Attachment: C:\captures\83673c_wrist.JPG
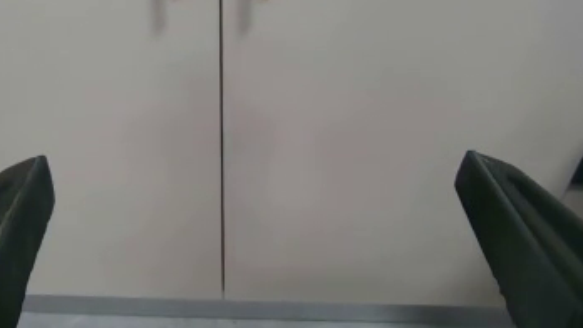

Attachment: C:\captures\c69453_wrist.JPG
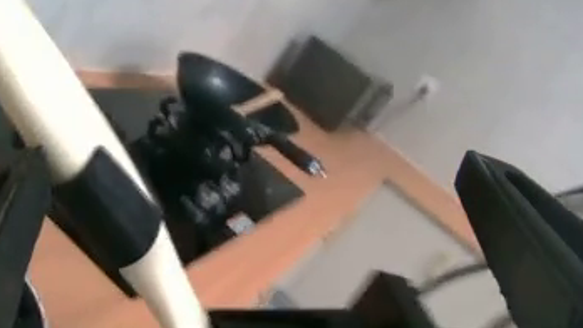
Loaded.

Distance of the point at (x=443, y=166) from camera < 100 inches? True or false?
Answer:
true
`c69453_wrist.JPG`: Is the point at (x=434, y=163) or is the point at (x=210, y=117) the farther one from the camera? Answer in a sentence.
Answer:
Of the point at (x=434, y=163) and the point at (x=210, y=117), the one farther from the camera is the point at (x=434, y=163).
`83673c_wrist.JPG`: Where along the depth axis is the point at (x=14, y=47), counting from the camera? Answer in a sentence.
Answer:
The point at (x=14, y=47) sits 20.5 inches from the camera.
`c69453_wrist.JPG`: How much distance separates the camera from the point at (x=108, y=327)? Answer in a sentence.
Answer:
The image puts the point at (x=108, y=327) at a depth of 21.8 inches.
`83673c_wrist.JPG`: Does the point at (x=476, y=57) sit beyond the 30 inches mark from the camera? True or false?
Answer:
false
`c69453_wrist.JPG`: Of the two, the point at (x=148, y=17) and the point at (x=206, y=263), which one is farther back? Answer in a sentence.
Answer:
Looking at the point at (x=148, y=17) and the point at (x=206, y=263), the one further back is the point at (x=148, y=17).
